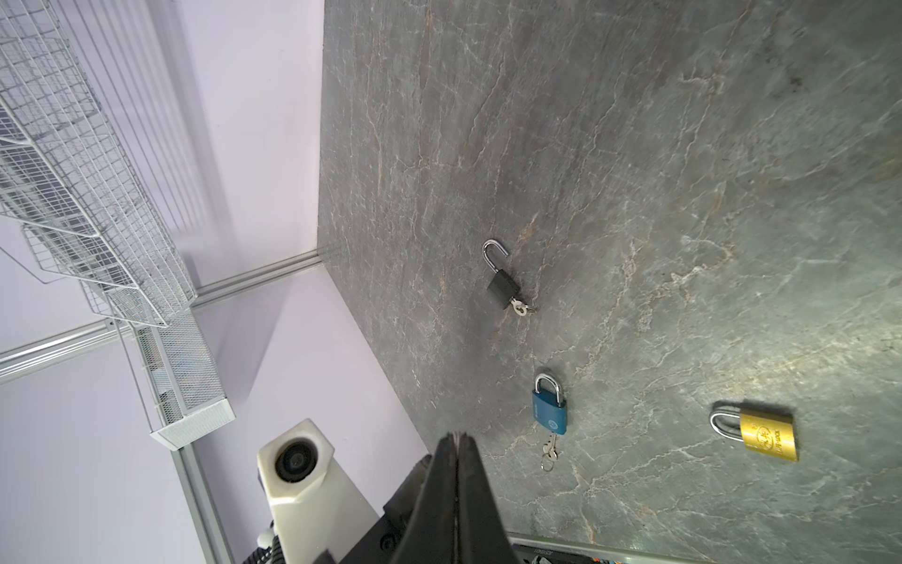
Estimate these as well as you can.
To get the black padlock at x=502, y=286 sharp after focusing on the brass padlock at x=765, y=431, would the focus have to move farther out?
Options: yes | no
yes
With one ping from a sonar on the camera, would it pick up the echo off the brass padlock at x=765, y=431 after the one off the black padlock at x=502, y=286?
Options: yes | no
no
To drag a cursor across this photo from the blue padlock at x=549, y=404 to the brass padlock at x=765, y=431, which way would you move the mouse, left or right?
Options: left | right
right
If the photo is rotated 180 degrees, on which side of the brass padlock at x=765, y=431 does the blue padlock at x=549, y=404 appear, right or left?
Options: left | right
right
